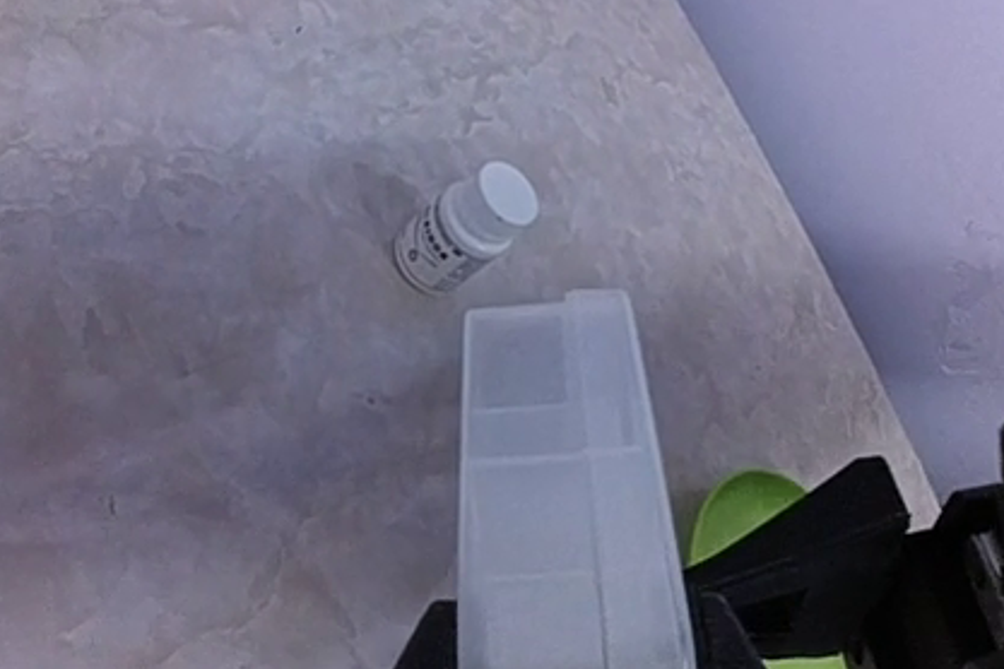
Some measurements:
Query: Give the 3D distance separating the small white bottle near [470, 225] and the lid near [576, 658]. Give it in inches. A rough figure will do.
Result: 10 inches
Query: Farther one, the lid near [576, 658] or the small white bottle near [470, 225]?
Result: the small white bottle
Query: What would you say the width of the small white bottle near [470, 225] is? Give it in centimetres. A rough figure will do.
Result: 3 centimetres
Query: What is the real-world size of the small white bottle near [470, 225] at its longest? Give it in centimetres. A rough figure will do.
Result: 6 centimetres
